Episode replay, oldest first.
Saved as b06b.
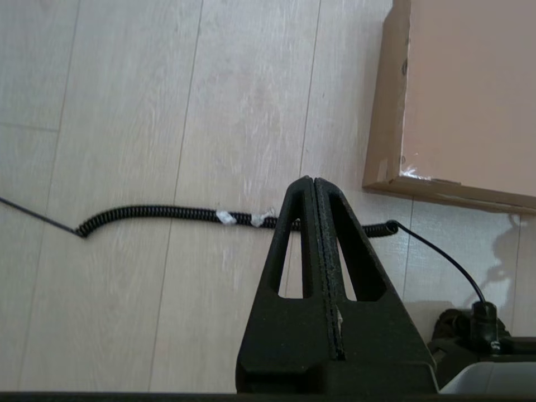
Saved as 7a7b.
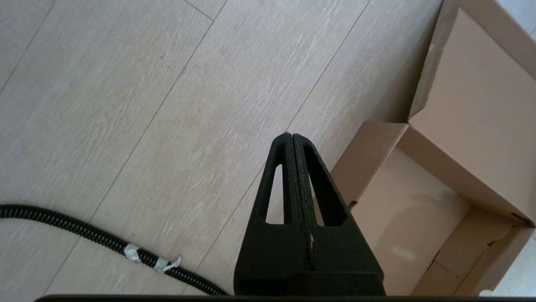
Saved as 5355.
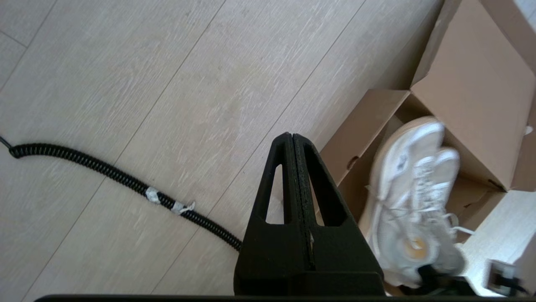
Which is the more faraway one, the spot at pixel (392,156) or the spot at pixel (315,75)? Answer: Farther: the spot at pixel (315,75)
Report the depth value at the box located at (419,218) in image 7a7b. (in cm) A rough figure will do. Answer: Somewhere near 57 centimeters.
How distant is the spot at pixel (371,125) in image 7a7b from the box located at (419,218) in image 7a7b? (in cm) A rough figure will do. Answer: approx 24 centimeters
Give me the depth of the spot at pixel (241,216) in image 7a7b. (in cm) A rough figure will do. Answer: The spot at pixel (241,216) in image 7a7b sits about 50 centimeters away.
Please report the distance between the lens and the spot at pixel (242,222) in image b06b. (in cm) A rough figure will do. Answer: The depth is 60 centimeters.
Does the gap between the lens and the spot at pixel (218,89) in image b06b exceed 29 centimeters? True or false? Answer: true
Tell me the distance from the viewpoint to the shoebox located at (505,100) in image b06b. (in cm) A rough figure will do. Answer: The depth is 48 centimeters.
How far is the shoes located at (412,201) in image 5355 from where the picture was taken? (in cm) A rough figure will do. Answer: Approximately 48 centimeters.
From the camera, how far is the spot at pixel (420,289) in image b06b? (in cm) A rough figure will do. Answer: I'd estimate 61 centimeters.
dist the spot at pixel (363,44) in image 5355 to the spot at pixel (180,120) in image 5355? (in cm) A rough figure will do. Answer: About 39 centimeters.
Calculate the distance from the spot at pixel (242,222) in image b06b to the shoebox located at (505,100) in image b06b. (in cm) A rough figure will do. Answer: Roughly 42 centimeters in a straight line.
